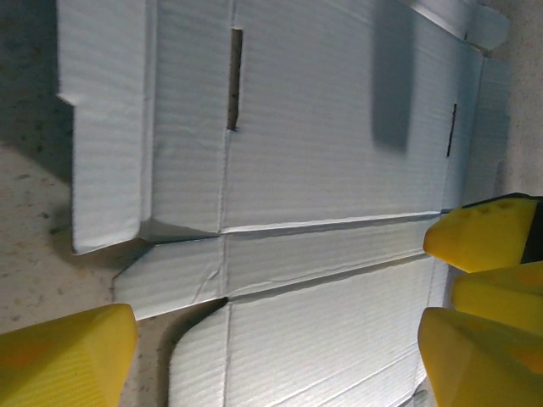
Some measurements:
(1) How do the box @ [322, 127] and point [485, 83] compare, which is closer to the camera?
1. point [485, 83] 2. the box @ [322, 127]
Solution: 2.
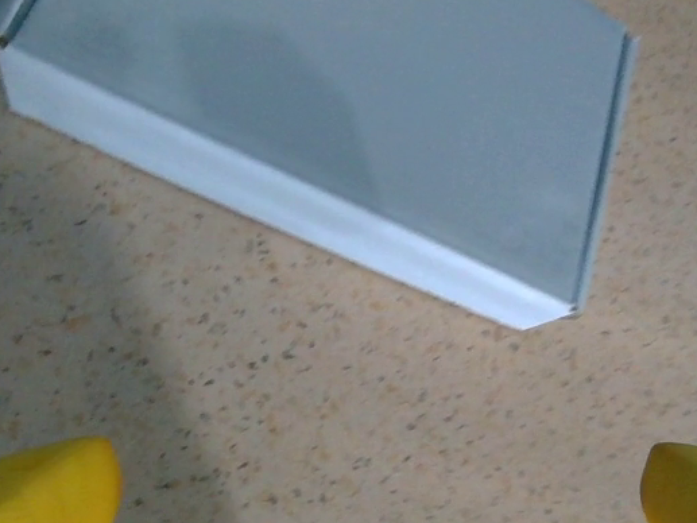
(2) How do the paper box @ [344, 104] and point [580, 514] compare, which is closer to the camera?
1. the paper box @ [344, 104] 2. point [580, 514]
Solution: 1.
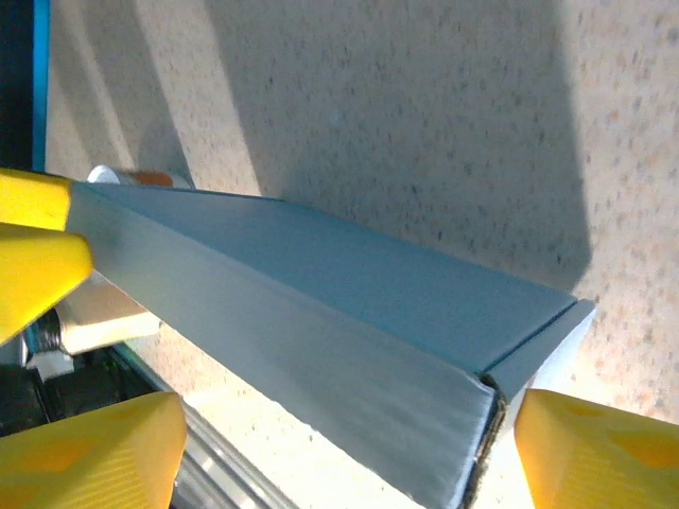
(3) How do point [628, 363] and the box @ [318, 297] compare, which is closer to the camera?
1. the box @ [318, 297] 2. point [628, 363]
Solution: 1.
